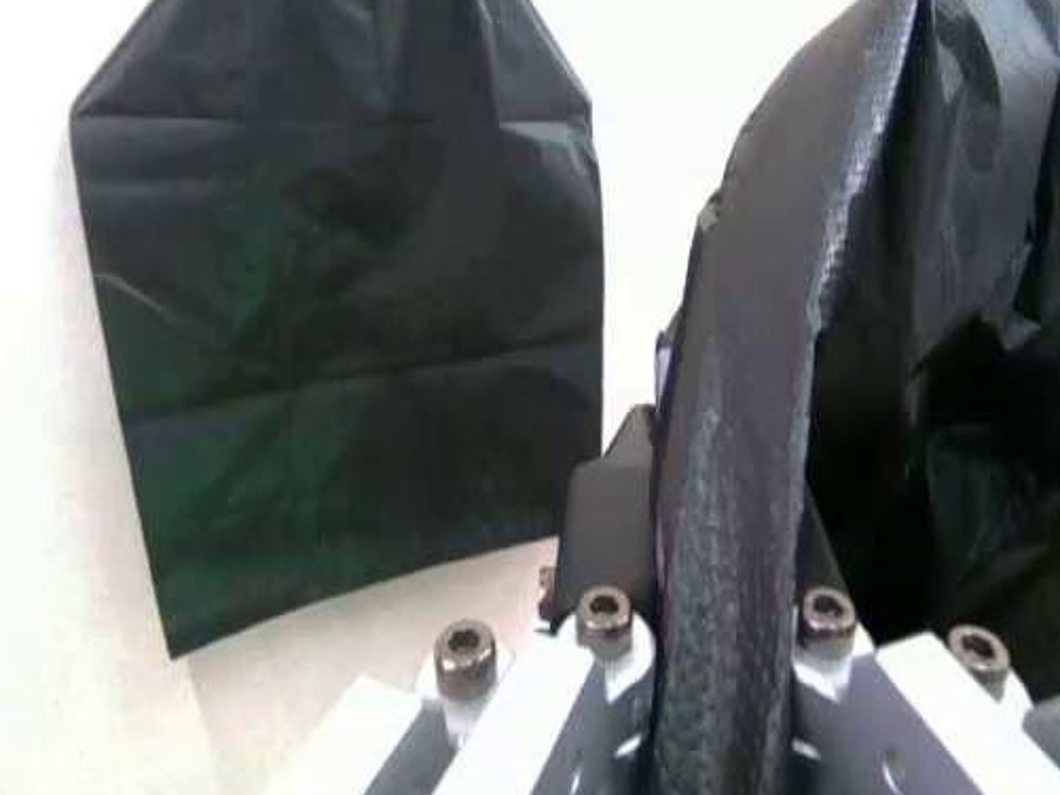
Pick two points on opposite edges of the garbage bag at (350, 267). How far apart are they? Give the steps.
Physical size: about 30.3 cm
Edge pixels: (99, 312), (599, 224)
Size in pixels = sqrt((599 - 99)^2 + (312 - 224)^2) = 508 px
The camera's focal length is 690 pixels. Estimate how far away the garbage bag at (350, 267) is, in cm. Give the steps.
Distance from the camera = focal length * physical size / size in pixels = 690 * 30.3 / 508 = 41.2 cm
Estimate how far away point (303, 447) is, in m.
0.432
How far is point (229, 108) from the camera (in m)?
0.362
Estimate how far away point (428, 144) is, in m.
0.417
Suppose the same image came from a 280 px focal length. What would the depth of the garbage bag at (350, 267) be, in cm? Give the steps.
Distance from the camera = focal length * physical size / size in pixels = 280 * 30.3 / 508 = 16.7 cm
